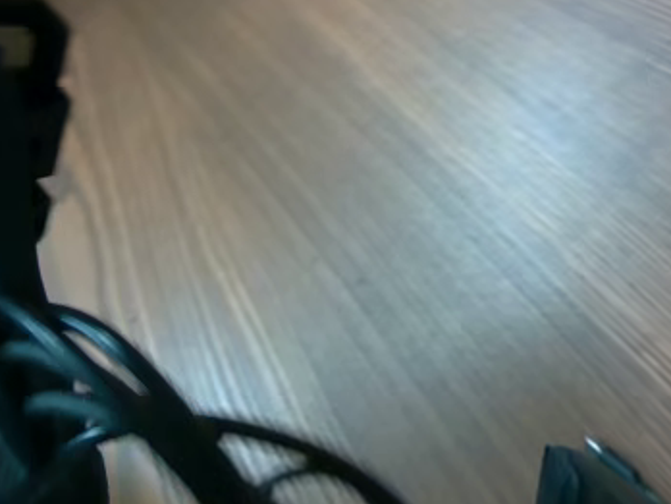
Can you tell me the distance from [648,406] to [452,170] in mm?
148

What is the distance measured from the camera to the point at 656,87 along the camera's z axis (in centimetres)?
28.6

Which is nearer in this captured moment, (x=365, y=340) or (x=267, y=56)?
(x=365, y=340)

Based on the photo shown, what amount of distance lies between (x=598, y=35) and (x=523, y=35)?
40 millimetres

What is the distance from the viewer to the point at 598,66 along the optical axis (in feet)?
1.006

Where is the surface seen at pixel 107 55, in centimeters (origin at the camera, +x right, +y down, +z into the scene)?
(-21.9, -18.9, 59.6)

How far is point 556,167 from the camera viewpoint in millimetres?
299

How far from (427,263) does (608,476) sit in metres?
0.236

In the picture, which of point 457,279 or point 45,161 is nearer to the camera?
point 45,161

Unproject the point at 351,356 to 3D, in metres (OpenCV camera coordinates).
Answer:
(0.008, 0.053, 0.318)

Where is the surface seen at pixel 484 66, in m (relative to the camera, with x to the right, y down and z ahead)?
(0.083, -0.102, 0.345)

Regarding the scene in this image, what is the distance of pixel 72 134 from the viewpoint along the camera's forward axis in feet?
1.873

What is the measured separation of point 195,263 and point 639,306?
266 millimetres

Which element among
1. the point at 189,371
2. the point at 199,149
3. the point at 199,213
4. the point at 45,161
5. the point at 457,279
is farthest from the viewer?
the point at 199,149

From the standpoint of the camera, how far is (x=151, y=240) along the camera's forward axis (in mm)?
446

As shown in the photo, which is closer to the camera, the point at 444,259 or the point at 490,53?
the point at 444,259

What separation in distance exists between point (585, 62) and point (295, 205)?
17.7 centimetres

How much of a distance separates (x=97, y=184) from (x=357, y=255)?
0.276 metres

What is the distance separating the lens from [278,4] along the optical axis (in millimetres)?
473

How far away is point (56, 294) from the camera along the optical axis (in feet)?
1.585

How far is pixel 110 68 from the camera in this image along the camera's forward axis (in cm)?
58.0

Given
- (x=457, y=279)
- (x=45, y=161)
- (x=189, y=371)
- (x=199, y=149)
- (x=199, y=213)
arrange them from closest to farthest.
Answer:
(x=45, y=161) → (x=457, y=279) → (x=189, y=371) → (x=199, y=213) → (x=199, y=149)

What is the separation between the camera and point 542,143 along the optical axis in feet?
1.008
